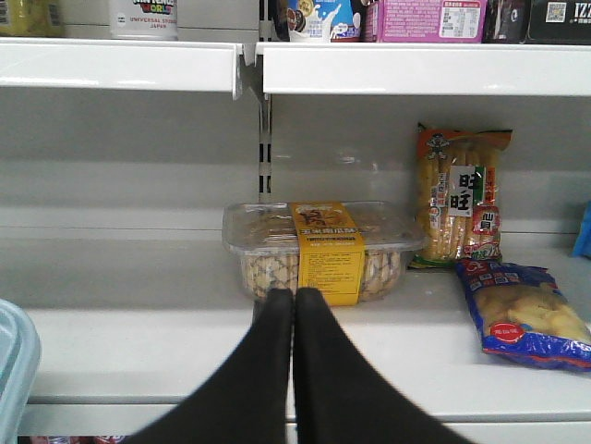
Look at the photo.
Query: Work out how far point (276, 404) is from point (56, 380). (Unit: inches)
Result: 17.4 in
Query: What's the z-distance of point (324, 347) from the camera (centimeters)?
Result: 8.7 cm
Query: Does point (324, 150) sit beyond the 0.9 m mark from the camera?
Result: no
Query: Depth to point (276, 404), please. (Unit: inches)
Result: 2.7 in
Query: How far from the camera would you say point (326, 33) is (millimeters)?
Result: 404 mm
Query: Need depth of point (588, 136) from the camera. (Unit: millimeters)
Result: 681 mm
